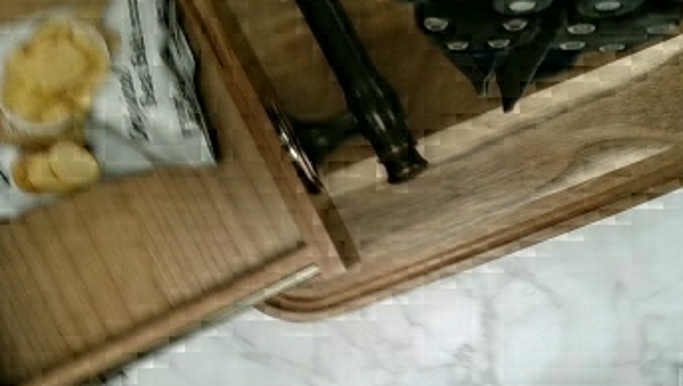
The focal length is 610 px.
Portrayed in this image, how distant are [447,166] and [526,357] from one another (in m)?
0.139

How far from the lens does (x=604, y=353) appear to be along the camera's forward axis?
1.306 feet

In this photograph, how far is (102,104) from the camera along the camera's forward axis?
1.153 feet

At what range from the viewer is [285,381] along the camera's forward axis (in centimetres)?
41.5

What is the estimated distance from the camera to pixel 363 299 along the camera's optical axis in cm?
39.4

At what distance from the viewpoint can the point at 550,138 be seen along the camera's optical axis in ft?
1.273

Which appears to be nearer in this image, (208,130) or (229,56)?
(229,56)

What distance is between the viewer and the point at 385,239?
1.301 ft

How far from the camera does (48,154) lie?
0.361 metres

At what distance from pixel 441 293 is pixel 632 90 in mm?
180

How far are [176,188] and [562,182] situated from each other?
0.804ft

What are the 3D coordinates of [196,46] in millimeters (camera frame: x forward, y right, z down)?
(380, -88, -89)

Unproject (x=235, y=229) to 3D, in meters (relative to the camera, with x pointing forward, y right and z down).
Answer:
(0.389, -0.066, 0.023)

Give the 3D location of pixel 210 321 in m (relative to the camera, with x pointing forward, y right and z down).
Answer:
(0.336, -0.071, 0.069)

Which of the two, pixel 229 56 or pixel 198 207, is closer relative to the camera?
pixel 229 56

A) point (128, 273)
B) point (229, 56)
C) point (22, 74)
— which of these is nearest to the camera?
point (229, 56)

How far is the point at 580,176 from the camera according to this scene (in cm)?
38.5

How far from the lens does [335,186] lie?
1.314 ft

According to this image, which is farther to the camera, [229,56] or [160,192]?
[160,192]

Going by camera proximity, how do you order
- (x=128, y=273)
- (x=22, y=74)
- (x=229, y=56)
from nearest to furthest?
(x=229, y=56) < (x=22, y=74) < (x=128, y=273)

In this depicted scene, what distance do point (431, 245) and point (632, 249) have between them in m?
0.134

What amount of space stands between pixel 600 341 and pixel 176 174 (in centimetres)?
29.7

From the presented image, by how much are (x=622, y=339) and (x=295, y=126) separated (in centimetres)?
25.8
